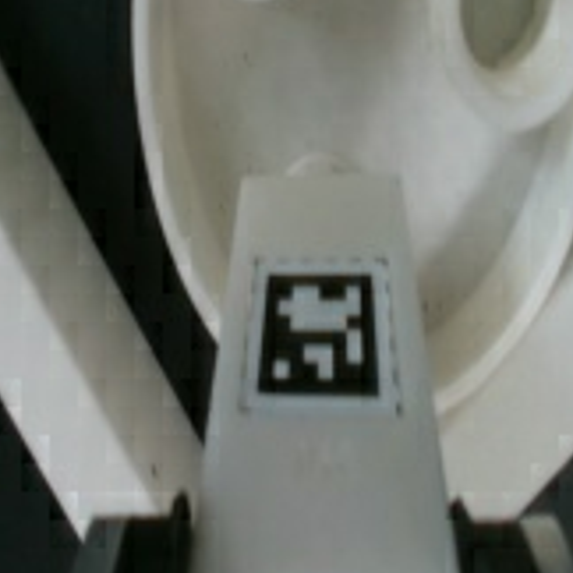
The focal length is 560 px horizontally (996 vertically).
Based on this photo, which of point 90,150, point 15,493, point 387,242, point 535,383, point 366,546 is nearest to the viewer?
point 366,546

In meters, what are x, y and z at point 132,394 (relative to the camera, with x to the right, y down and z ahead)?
(-0.043, 0.017, 0.156)

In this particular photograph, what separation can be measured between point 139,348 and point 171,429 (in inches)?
0.66

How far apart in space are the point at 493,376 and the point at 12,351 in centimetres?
11.9

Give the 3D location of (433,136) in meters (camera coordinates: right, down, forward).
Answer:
(0.037, -0.022, 0.142)

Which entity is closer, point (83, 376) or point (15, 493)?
point (83, 376)

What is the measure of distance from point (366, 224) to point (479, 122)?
0.183 ft

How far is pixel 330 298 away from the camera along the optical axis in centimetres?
8.8

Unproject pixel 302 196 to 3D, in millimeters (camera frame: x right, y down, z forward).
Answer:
(3, -9, 102)

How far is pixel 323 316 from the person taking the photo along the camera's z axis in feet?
0.28

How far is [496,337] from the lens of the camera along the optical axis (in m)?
0.13

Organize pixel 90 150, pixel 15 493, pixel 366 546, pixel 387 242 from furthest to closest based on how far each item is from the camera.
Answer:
pixel 15 493, pixel 90 150, pixel 387 242, pixel 366 546

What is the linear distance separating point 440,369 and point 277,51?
0.06 m

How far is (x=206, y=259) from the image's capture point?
0.14m

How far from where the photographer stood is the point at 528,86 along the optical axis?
0.12 metres

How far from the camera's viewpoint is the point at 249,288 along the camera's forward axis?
0.296 ft

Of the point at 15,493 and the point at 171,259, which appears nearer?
the point at 171,259

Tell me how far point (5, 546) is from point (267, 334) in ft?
0.48

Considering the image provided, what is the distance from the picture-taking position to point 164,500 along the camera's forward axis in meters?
0.15

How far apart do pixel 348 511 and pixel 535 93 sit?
0.08m

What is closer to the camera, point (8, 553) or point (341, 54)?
point (341, 54)

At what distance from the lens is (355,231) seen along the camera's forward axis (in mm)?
96

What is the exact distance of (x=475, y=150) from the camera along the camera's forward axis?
0.458 ft
